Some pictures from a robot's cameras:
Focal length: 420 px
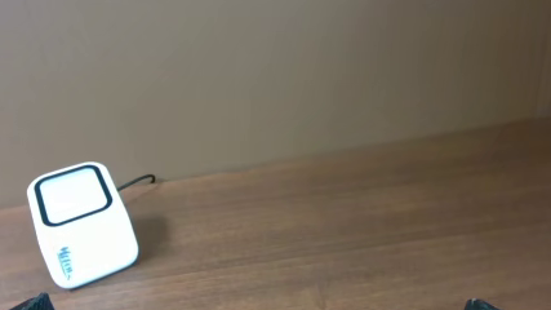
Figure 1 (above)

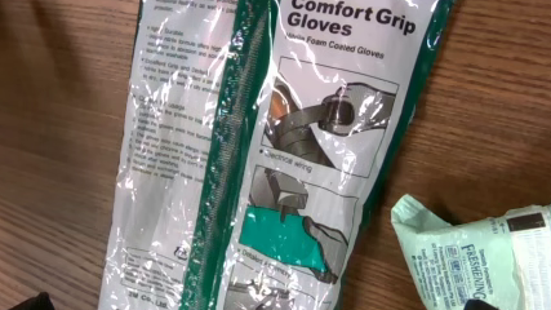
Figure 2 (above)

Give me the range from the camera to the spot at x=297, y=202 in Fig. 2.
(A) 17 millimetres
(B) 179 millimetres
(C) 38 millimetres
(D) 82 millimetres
B
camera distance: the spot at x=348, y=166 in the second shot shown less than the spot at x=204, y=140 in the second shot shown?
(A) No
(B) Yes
B
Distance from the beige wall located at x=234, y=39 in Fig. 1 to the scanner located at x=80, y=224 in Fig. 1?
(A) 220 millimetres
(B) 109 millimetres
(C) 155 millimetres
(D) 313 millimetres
D
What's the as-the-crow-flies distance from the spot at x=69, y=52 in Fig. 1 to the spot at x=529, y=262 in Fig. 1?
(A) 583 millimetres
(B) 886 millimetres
A
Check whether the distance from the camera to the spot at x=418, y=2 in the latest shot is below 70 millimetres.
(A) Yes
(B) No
B
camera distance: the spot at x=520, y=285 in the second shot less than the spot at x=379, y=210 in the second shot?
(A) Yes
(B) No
A
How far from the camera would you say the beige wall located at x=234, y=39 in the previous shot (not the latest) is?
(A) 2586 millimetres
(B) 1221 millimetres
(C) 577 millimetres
C
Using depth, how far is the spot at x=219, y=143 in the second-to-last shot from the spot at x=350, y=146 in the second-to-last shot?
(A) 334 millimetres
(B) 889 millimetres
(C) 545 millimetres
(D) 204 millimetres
D
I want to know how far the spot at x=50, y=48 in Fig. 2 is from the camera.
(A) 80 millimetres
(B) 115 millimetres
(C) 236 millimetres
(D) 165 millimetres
C
